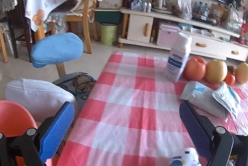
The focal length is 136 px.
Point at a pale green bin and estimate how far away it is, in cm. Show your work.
Position in the image: (108, 33)
Edges: (106, 45), (108, 23)
Size in the image = sqrt((108 - 106)^2 + (45 - 23)^2) = 22 px
Actual size: about 25.7 cm
Depth = focal length * actual size / size in the image = 136 * 25.7 / 22 = 158.9 cm
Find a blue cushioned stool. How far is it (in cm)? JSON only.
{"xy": [56, 49], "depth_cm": 54.1}
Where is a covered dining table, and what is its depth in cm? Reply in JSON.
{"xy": [43, 5], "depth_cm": 92.0}
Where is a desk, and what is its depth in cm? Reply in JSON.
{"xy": [127, 117], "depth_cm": 26.0}
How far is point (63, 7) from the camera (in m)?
1.168
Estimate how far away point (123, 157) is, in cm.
18.7
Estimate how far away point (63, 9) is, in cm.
116.5
